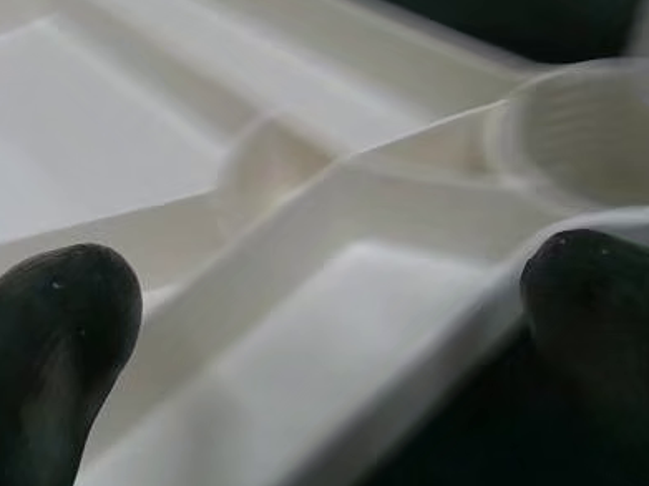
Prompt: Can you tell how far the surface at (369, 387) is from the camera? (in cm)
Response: 14.0

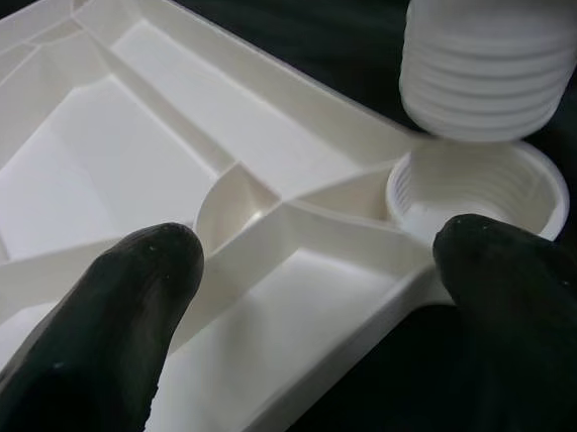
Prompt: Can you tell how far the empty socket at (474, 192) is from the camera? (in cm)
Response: 15.6

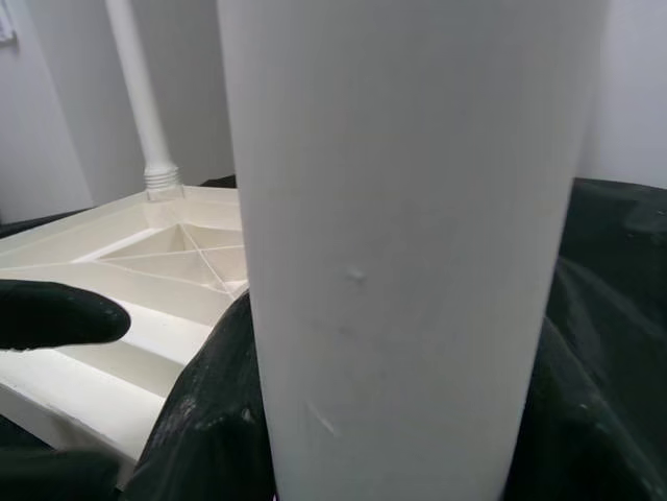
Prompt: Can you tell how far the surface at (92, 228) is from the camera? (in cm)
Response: 48.2

